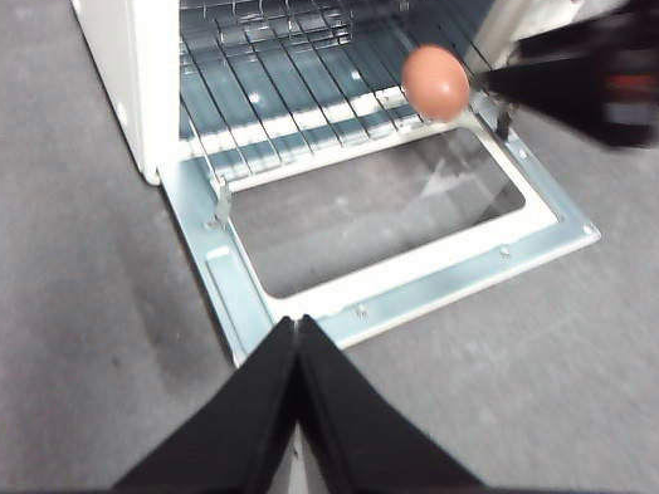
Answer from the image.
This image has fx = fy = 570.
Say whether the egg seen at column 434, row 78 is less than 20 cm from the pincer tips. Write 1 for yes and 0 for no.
0
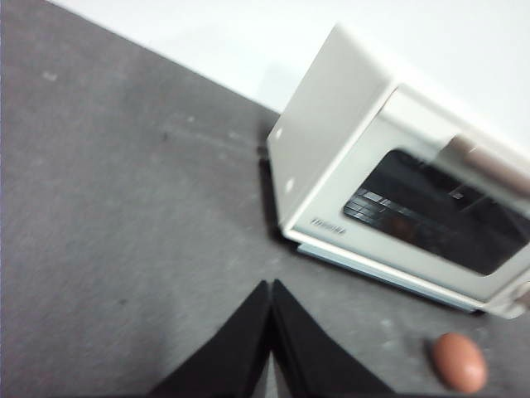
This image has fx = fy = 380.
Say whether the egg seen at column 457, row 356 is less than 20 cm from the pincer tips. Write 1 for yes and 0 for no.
0
